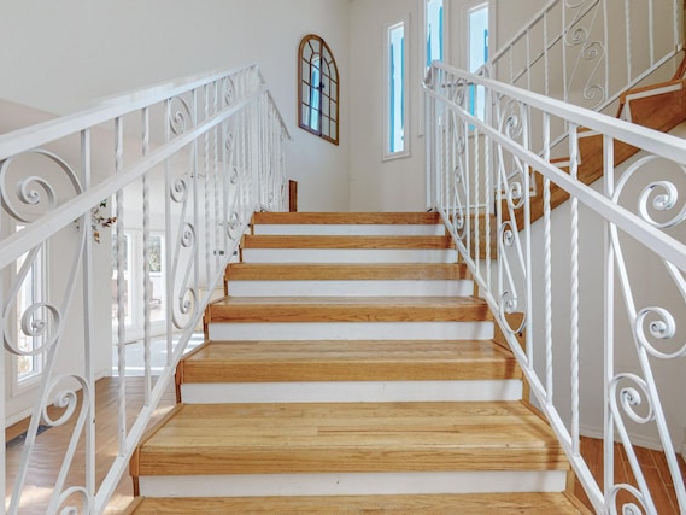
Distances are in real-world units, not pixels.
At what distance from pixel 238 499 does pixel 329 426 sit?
297mm

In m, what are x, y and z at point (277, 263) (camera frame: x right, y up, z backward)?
(-0.32, -0.03, -2.00)

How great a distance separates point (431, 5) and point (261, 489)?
4986 millimetres

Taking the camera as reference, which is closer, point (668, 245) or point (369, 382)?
point (668, 245)

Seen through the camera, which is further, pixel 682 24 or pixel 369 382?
pixel 682 24

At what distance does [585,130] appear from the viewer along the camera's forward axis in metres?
2.17

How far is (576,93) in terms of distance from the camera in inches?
139

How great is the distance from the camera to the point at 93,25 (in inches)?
98.9

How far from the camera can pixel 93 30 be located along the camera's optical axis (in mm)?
2513

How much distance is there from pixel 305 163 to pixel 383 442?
12.3ft

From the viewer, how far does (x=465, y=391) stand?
1.36m

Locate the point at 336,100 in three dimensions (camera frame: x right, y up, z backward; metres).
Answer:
(-0.07, 1.92, -5.04)

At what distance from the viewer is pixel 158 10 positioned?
9.53 feet

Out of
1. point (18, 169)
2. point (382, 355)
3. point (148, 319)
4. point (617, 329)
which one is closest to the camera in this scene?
point (148, 319)

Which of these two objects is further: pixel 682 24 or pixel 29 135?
pixel 682 24

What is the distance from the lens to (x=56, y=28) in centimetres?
233

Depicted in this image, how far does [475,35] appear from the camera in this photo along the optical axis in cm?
427

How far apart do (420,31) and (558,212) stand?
3338 millimetres

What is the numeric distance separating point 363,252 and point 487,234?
2.22 ft

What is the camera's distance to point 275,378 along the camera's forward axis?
4.45ft

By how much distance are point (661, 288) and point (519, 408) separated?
1.38 meters

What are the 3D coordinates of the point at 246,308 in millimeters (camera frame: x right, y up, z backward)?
(-384, -202, -1646)

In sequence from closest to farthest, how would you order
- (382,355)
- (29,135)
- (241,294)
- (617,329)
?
(29,135) → (382,355) → (241,294) → (617,329)
